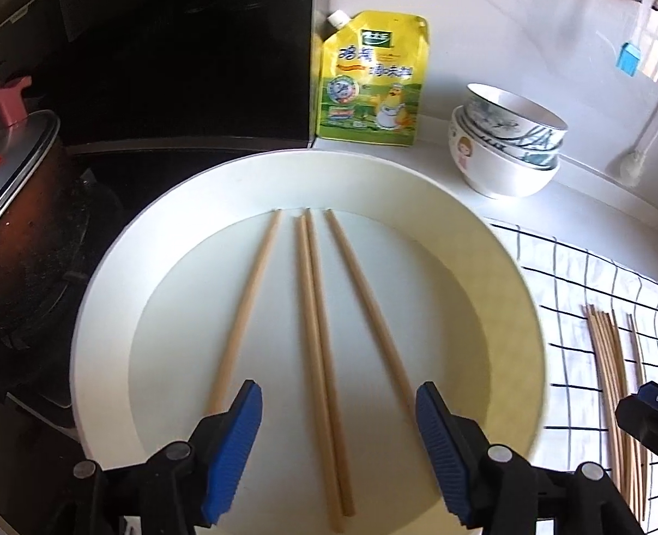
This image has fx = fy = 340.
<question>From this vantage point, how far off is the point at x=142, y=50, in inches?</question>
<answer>11.5 in.</answer>
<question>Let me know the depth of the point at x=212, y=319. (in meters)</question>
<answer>0.228 m.</answer>
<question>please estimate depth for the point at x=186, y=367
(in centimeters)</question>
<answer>20.6 cm.</answer>
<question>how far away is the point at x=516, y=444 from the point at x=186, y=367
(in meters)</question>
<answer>0.213 m.</answer>
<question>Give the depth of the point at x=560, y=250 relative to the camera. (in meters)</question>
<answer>0.297 m.</answer>
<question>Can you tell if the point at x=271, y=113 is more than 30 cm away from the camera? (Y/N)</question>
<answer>Y.</answer>
